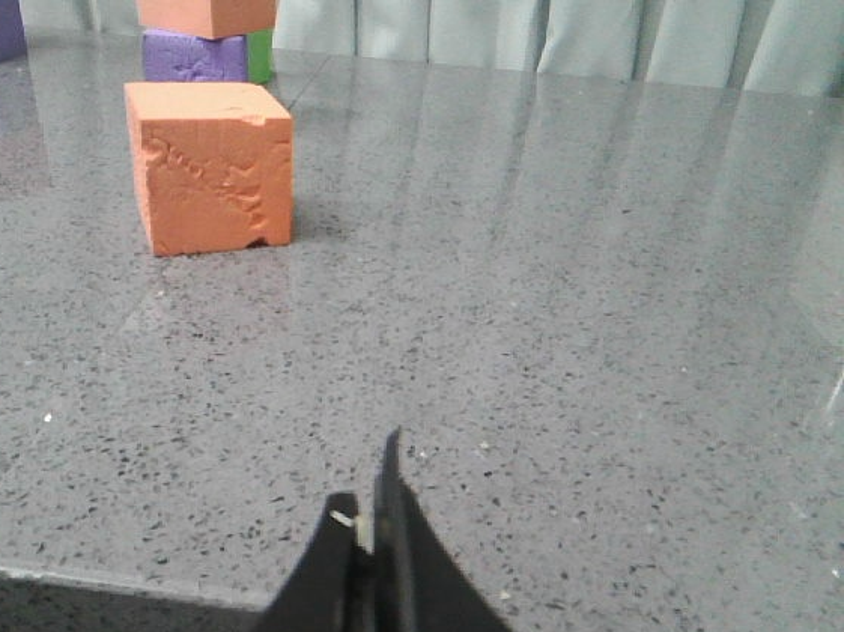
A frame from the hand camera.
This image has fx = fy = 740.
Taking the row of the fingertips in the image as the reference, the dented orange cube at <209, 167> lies above it.
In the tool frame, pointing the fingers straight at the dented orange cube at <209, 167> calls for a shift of 0.067 m to the left and 0.030 m up.
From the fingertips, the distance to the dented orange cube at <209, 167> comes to 0.233 m.
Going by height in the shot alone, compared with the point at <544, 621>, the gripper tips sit higher.
